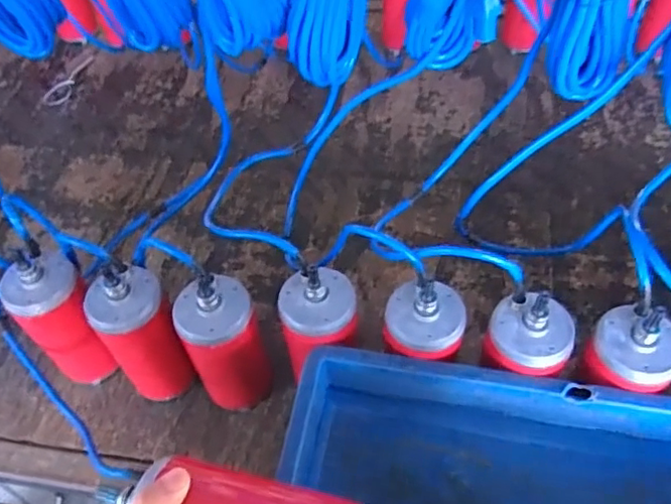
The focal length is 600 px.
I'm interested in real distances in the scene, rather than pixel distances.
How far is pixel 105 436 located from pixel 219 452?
135 millimetres

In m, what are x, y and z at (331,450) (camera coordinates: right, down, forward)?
(-0.004, 0.202, 0.609)

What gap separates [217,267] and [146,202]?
6.99 inches

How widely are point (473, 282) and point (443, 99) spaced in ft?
1.215

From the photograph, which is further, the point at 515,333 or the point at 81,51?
the point at 81,51

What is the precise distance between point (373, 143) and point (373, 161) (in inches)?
1.58

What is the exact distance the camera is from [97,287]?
0.582 m

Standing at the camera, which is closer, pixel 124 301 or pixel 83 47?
pixel 124 301

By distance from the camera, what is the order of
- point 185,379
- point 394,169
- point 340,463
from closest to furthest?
1. point 340,463
2. point 185,379
3. point 394,169

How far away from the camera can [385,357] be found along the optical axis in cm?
56.3

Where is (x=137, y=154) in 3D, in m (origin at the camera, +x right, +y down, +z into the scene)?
(-0.317, -0.156, 0.954)

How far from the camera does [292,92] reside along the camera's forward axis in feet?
3.349

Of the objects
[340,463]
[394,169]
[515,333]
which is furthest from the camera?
[394,169]

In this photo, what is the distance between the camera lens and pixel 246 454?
65.9 centimetres

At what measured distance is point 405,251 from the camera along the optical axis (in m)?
0.557

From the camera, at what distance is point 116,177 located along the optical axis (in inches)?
36.58

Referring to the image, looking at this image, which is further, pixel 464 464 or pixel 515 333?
pixel 464 464

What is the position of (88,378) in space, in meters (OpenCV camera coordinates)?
(-0.296, 0.151, 0.714)

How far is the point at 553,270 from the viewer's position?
0.786 metres

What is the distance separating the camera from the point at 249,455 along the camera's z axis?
65.8 cm

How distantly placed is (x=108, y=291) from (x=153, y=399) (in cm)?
18.0

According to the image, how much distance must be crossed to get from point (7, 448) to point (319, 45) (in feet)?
1.858

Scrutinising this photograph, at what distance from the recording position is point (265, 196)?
2.929 feet
